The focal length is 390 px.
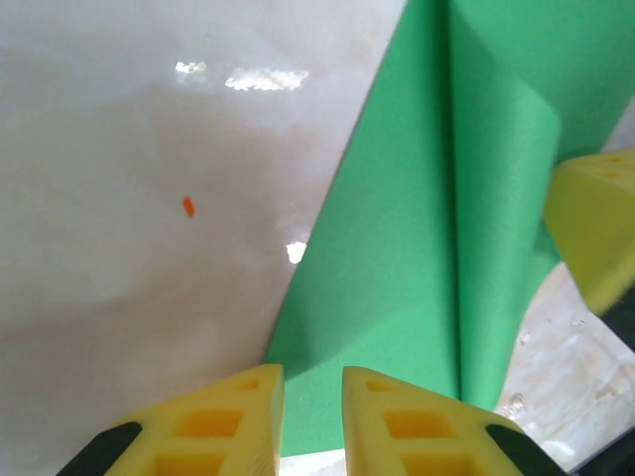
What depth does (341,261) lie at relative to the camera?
0.095m

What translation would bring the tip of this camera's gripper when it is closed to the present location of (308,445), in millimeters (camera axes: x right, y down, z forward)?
(-2, 27, 22)

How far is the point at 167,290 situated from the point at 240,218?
20mm

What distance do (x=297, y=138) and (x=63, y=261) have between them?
47mm

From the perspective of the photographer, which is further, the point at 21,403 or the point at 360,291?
the point at 360,291

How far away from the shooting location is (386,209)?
0.095 m

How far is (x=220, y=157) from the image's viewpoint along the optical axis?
72 millimetres

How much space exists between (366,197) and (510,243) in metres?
0.044

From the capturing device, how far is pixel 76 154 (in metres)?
0.061

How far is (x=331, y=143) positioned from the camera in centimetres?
8.1

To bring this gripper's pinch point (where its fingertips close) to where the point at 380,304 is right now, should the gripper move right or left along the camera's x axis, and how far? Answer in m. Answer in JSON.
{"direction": "right", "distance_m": 0.018}

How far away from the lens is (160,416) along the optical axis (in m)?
0.066

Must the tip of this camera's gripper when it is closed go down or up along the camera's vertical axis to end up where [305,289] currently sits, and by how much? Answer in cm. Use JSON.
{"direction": "up", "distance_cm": 2.3}

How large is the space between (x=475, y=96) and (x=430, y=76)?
0.036 ft

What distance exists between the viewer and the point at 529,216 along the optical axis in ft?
0.334

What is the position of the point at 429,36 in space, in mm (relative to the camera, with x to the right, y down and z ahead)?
(25, -44, 82)

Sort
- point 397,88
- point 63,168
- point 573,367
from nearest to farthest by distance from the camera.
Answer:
point 63,168 < point 397,88 < point 573,367

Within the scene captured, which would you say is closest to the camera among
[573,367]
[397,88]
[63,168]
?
[63,168]

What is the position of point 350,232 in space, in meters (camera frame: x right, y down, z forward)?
(0.009, -0.002, 0.093)

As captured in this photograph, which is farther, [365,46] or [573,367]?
[573,367]

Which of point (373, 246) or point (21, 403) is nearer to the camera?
point (21, 403)

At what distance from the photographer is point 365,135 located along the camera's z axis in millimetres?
85

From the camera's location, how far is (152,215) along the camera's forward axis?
0.070 meters

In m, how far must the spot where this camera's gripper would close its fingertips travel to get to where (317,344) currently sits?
0.011

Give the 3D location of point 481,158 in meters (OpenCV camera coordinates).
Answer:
(0.040, -0.020, 0.092)

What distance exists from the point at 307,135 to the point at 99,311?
5.2 centimetres

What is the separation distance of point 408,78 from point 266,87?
0.108 feet
